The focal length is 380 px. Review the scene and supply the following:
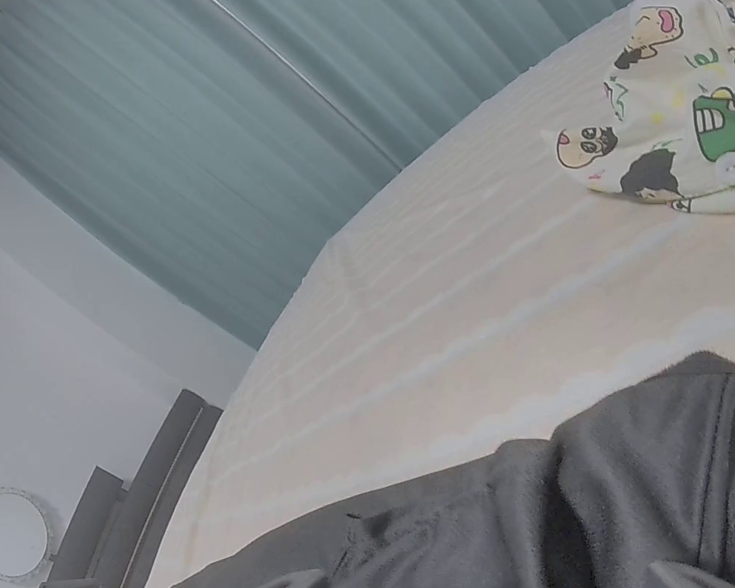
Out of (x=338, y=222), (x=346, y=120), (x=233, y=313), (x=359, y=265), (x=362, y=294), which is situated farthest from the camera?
(x=233, y=313)

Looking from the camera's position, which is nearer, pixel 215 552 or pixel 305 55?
pixel 215 552

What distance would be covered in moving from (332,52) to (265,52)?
29.6 centimetres

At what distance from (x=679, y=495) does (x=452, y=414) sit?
5.50 inches

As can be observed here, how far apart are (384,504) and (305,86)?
169.1 centimetres

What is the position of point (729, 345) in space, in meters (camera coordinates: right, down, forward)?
(0.127, 0.012, 0.097)

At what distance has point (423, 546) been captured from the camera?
0.143 metres

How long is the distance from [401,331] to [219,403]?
7.586 feet

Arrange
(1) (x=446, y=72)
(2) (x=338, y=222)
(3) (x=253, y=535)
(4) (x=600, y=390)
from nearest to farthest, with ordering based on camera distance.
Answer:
(4) (x=600, y=390) → (3) (x=253, y=535) → (1) (x=446, y=72) → (2) (x=338, y=222)

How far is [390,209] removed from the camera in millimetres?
878

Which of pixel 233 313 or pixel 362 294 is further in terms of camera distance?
pixel 233 313

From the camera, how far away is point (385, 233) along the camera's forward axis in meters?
0.713

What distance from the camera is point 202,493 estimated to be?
2.007 ft

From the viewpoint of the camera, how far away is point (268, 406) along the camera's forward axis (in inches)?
22.55

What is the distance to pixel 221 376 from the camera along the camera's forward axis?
8.049 ft

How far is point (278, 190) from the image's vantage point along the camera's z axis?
6.266ft

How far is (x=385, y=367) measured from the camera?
0.320 meters

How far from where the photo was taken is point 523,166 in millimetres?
390

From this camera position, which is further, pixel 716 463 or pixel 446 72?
pixel 446 72

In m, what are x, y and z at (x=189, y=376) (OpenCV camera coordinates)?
(-1.103, 0.452, 2.310)

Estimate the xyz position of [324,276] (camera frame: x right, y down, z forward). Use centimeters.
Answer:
(-10.5, -4.2, 96.9)

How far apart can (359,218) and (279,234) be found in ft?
3.185

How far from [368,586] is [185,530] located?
60.0 centimetres
